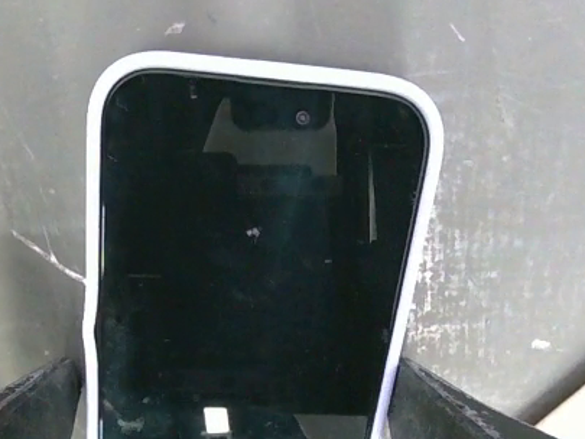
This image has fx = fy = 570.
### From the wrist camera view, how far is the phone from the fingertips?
approx. 2 centimetres

